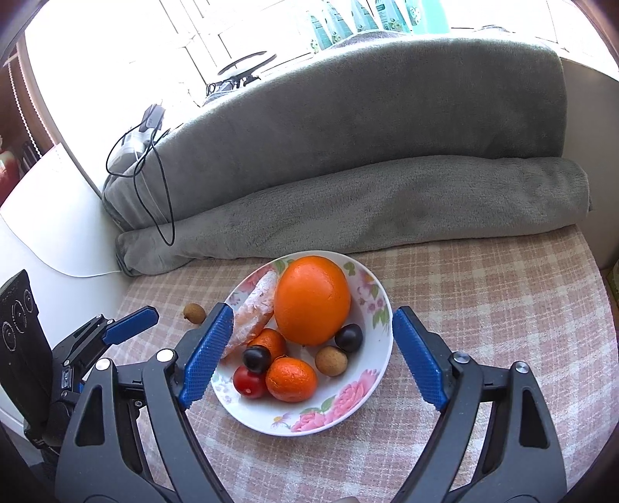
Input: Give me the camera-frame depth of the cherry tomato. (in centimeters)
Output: 16.4 cm
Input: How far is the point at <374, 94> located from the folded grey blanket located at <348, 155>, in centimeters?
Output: 7.3 cm
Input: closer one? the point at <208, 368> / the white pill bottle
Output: I can't see the white pill bottle here.
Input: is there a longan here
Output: yes
